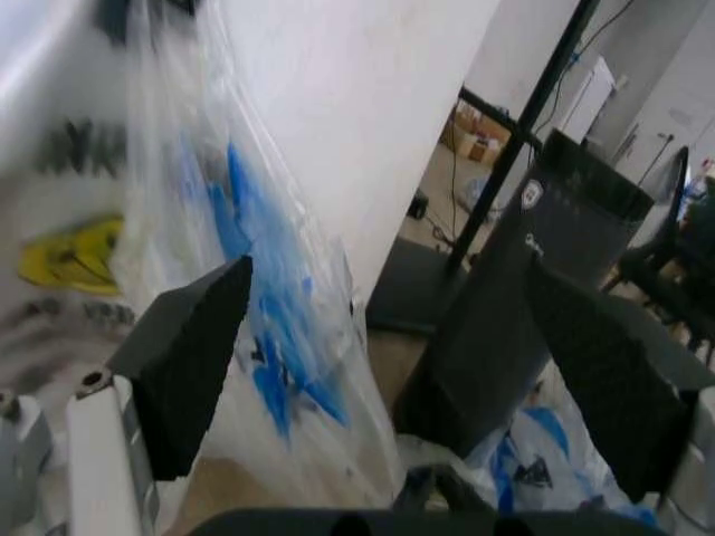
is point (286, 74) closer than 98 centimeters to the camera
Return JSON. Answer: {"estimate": true}
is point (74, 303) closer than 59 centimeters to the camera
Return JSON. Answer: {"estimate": true}
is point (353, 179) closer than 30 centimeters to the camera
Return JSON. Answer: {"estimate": false}
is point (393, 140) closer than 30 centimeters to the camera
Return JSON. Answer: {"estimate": false}
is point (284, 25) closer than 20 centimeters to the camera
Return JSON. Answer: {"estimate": false}
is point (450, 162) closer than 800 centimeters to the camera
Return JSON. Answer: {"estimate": true}
